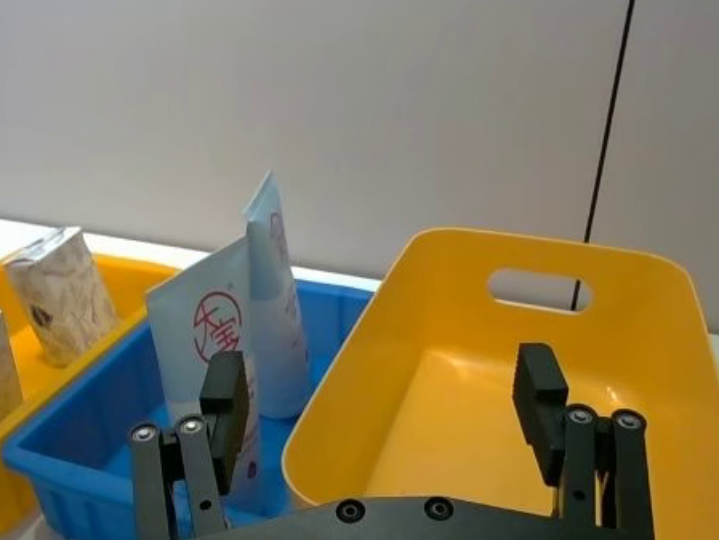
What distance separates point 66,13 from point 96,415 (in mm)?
414

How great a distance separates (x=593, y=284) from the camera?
1.363 ft

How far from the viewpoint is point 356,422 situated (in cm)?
36.1

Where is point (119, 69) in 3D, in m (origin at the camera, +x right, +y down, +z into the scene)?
(-0.233, -0.194, 0.614)

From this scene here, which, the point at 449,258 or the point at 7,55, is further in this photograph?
the point at 7,55

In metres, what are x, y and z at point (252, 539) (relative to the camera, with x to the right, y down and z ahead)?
(-0.020, 0.050, 0.114)

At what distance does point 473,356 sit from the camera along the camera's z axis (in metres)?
0.479

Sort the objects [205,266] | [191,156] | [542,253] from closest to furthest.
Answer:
[205,266] → [542,253] → [191,156]

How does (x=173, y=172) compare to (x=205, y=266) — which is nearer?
(x=205, y=266)

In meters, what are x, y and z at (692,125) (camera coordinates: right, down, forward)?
(0.240, -0.104, 0.455)

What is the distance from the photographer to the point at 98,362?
403 mm

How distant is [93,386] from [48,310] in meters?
0.116

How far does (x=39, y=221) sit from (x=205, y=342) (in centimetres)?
54.8

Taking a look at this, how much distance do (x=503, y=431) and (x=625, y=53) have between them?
0.280 metres

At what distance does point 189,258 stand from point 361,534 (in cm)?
59.3

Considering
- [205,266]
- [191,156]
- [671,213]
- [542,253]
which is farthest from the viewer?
[191,156]

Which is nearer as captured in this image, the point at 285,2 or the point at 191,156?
the point at 285,2

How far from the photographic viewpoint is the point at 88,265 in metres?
0.500

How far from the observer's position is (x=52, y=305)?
47.2cm

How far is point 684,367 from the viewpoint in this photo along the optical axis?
35.0 centimetres

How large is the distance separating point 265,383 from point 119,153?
1.214 feet

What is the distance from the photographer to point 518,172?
51.6 centimetres

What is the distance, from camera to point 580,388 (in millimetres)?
440
